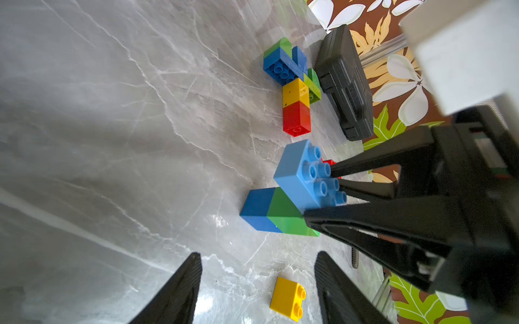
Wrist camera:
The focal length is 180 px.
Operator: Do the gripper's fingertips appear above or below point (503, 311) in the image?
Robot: Above.
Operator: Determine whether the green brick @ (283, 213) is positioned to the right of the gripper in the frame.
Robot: yes
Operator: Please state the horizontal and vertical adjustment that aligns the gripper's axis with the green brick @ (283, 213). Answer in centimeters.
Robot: 2.2 centimeters right; 2.2 centimeters down.
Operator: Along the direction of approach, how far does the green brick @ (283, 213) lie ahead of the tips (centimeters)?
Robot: 6.0 centimeters forward.
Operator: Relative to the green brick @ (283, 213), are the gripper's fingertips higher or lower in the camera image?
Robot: Lower.
